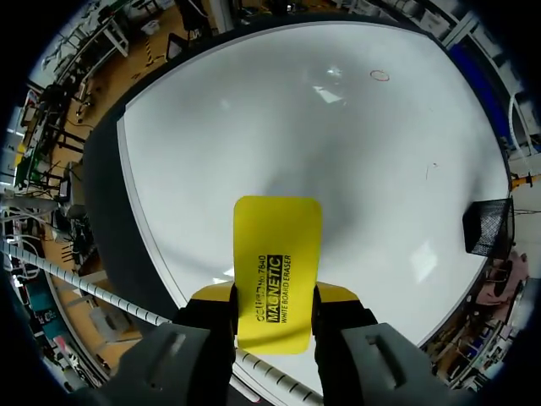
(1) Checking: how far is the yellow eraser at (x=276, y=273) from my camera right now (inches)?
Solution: About 3.5 in
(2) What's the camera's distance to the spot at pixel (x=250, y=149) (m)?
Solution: About 0.170 m
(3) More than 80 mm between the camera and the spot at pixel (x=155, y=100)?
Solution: Yes
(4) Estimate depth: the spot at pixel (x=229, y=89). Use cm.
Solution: About 17.4 cm
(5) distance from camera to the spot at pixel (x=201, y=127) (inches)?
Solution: About 6.8 in
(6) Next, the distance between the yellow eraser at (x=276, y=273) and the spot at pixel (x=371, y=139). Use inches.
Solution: About 6.9 in
